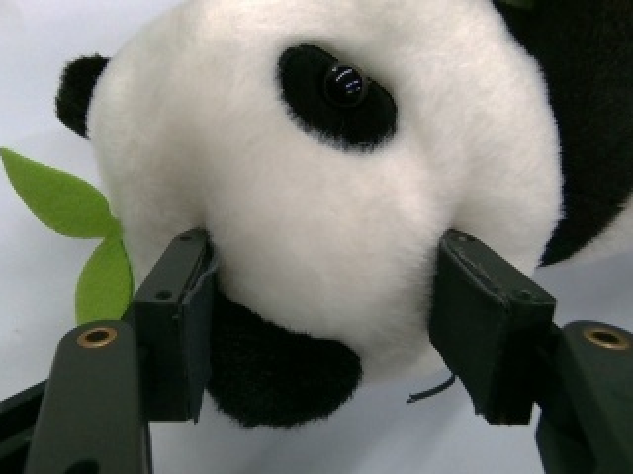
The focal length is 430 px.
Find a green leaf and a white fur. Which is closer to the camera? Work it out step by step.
Green leaf: at (62, 198), depth ≈ 13.3 cm
White fur: at (327, 220), depth ≈ 10.9 cm
Depths: 10.9 < 13.3
Closer to the camera: white fur
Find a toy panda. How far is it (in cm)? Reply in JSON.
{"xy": [323, 129], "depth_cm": 10.9}
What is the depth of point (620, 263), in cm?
22.2
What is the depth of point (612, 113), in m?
0.119
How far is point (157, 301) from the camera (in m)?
0.070
